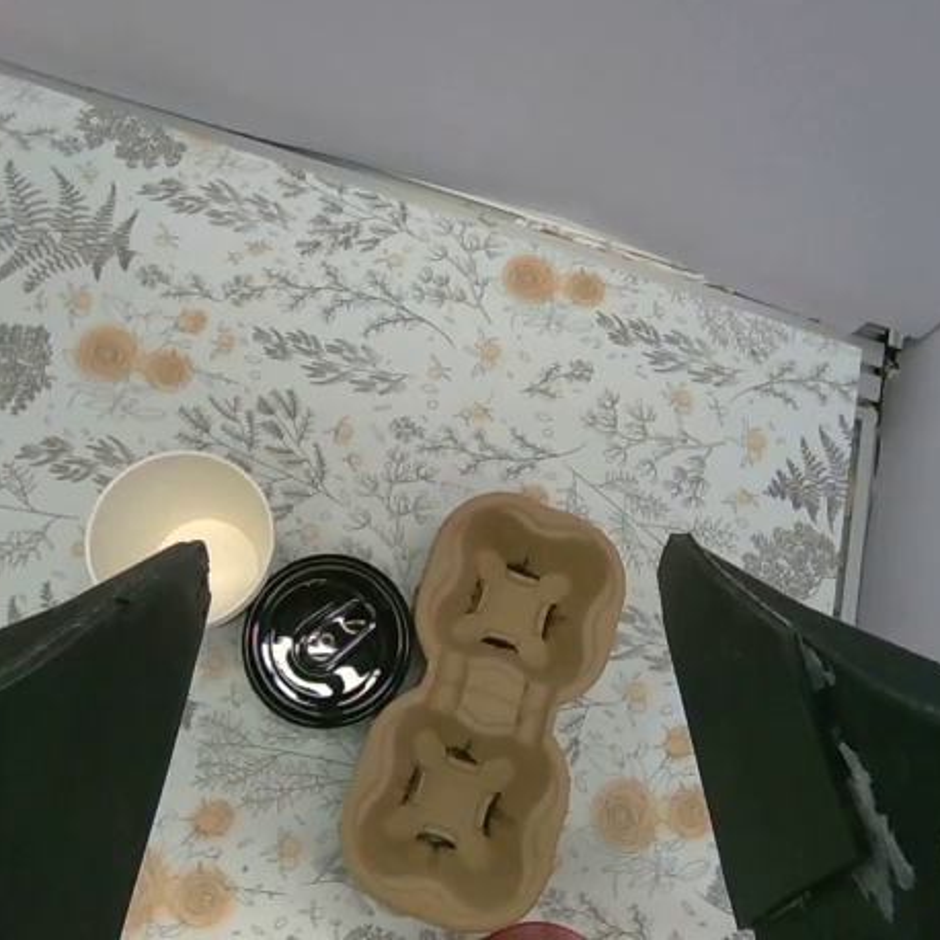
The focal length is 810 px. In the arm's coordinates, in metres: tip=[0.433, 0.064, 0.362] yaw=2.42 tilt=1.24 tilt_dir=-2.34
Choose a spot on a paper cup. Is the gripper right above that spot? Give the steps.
Paper cup: at (175, 497)
Spot straight below the gripper: (370, 693)
Gap right in the picture: about -0.106 m
Gap up in the picture: about 0.097 m
Picture right, in the arm's axes = (cos(yaw), sin(yaw)) = (cos(2.42), sin(2.42)) = (-0.751, 0.661)
Picture up, in the arm's axes = (-sin(yaw), cos(yaw)) = (-0.661, -0.751)
Move = gap right * picture right + gap up * picture up = -0.106 * (-0.751, 0.661) + 0.097 * (-0.661, -0.751) = (0.015, -0.143) m
New position = tip + move = (0.433, 0.064) + (0.015, -0.143) = (0.448, -0.079) m
Distance to move = sqrt(0.015^2 + (-0.143)^2) = 0.144 m
Lined up (within 0.02 m)? 0.144 >= 0.02, so no
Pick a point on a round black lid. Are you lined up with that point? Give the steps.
Round black lid: at (329, 637)
Spot straight below the gripper: (370, 693)
Gap right in the picture: about -0.023 m
Gap up in the picture: about 0.029 m
Picture right, in the arm's axes = (cos(yaw), sin(yaw)) = (cos(2.42), sin(2.42)) = (-0.751, 0.661)
Picture up, in the arm's axes = (-sin(yaw), cos(yaw)) = (-0.661, -0.751)
Move = gap right * picture right + gap up * picture up = -0.023 * (-0.751, 0.661) + 0.029 * (-0.661, -0.751) = (-0.002, -0.037) m
New position = tip + move = (0.433, 0.064) + (-0.002, -0.037) = (0.431, 0.027) m
Distance to move = sqrt((-0.002)^2 + (-0.037)^2) = 0.037 m
Lined up (within 0.02 m)? 0.037 >= 0.02, so no
